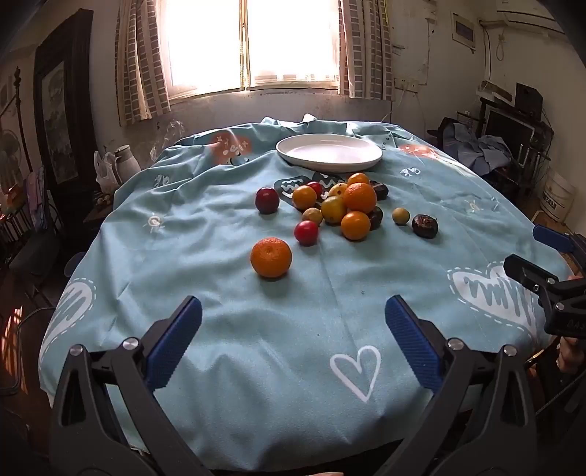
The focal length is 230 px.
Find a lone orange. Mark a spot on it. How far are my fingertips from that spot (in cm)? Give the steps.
Where the fingertips would meet: pixel (292, 291), depth ≈ 13.1 cm
Lone orange: pixel (271, 257), depth ≈ 23.1 cm
Ahead = object depth − fingertip depth = 23.1 − 13.1 = 10.0 cm
Right of the fingertips ≈ -2.2 cm
Down from the fingertips ≈ -0.9 cm
Total distance = √(ahead² + right² + down²) = √(10.0² + (-2.2)² + (-0.9)²) = 10.3 cm
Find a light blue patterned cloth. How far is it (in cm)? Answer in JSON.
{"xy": [227, 330], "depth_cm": 19.0}
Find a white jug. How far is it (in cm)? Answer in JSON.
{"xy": [125, 161], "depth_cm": 80.7}
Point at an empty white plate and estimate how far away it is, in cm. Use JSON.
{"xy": [329, 151], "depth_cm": 55.5}
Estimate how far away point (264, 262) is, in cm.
23.0
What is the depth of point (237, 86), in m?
1.039
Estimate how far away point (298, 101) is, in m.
1.166
